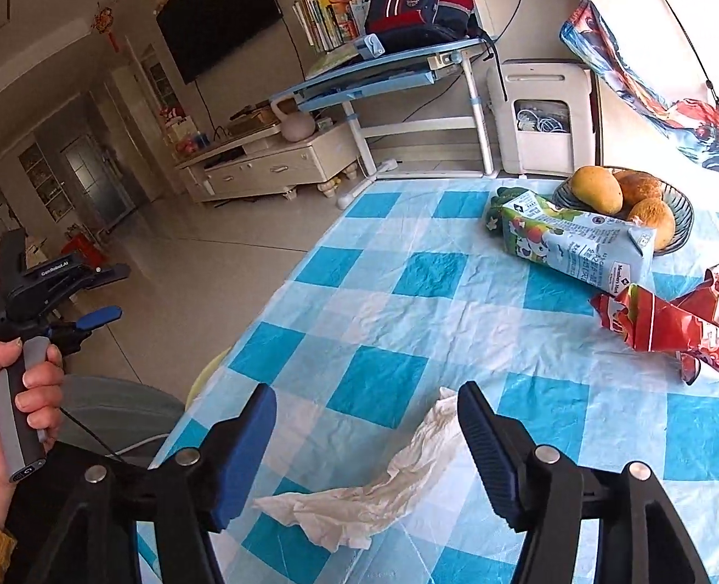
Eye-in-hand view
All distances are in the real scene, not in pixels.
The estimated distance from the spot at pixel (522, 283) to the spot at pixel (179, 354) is 45.6 in.
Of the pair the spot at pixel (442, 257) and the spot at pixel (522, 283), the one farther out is the spot at pixel (442, 257).
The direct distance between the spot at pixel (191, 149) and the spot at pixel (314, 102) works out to 63.3 in.
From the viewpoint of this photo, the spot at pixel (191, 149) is 86.3 in away.
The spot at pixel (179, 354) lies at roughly 42.2 in from the camera.
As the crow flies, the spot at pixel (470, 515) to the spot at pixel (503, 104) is 46.4 in.
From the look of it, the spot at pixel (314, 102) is 43.5 in from the camera.
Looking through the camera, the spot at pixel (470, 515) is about 5.3 in away.
